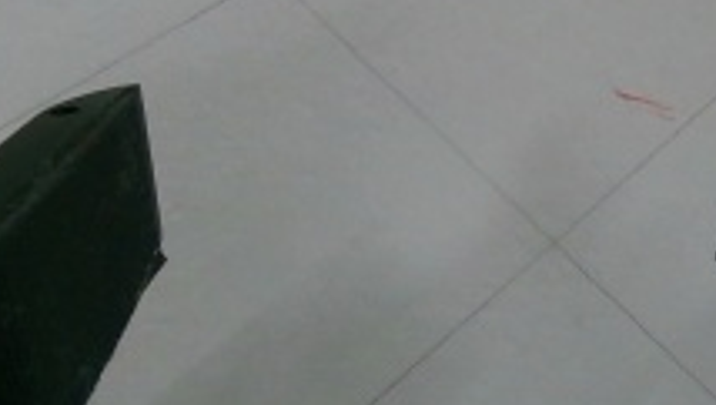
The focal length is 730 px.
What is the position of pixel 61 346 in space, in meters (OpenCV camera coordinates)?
(-0.030, 0.015, 0.077)

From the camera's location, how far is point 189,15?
16.8 cm

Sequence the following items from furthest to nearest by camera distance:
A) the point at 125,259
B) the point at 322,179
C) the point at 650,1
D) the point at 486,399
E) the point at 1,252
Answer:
the point at 650,1 → the point at 322,179 → the point at 486,399 → the point at 125,259 → the point at 1,252

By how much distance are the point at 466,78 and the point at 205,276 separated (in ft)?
0.23

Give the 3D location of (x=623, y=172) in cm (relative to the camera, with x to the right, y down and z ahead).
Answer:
(5.6, -0.6, 15.0)

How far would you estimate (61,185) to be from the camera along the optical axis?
0.08m

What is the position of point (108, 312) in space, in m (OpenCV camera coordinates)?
(-0.029, 0.013, 0.087)

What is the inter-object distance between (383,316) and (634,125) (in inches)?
2.75

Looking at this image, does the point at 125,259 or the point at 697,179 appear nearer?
the point at 125,259

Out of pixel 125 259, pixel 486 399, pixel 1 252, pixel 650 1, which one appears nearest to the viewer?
pixel 1 252

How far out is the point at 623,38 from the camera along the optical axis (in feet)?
0.54

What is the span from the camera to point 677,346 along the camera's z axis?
13.3 centimetres

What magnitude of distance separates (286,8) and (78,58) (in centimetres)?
4.7

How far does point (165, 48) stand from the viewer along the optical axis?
0.536 feet

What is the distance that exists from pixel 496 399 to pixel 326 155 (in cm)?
5.9

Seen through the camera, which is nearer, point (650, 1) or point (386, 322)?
point (386, 322)

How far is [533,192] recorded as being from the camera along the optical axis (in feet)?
0.48

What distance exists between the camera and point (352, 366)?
131 mm

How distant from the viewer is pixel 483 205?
0.15 m

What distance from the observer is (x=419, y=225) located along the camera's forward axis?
0.14m

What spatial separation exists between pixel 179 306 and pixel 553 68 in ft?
0.31

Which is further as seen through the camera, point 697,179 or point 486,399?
point 697,179
